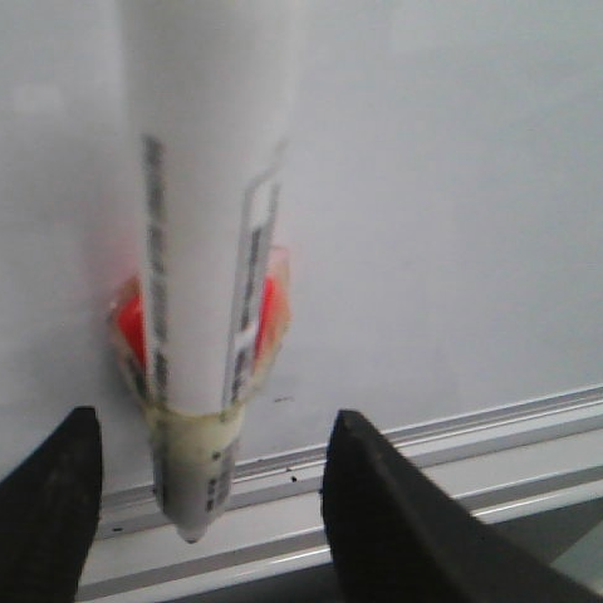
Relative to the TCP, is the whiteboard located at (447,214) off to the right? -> yes
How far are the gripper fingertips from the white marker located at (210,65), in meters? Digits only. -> 0.084
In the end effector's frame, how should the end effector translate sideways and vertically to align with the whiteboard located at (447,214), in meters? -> right: 0.041; up: 0.044
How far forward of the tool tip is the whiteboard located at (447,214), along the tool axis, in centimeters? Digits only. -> 0.8
